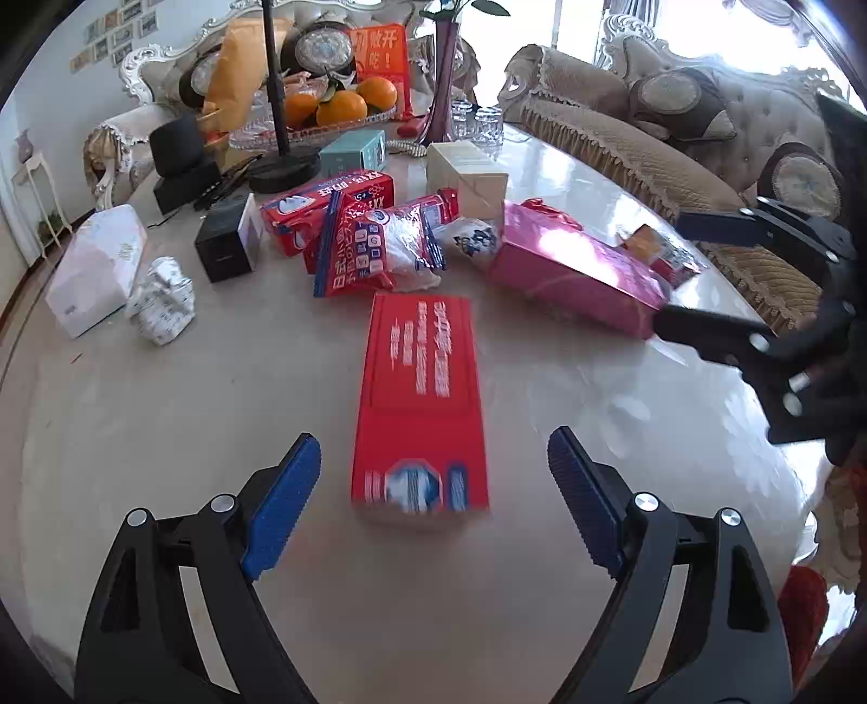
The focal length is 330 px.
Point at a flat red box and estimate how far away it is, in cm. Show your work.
Location: (420, 401)
Edge pixels: (357, 411), (482, 411)
Size in the image = 482 − 357 = 125 px
Actual size ≈ 4.7 cm
Depth = focal length × actual size / size in the image = 330 × 4.7 / 125 = 12.4 cm
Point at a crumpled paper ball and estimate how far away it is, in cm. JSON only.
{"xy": [163, 298], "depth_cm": 16.5}
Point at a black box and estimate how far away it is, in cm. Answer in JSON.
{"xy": [225, 241], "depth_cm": 20.2}
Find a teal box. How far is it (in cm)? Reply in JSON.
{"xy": [353, 152], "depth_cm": 27.5}
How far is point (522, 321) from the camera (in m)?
0.20
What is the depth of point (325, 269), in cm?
19.4
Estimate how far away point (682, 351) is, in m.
0.19
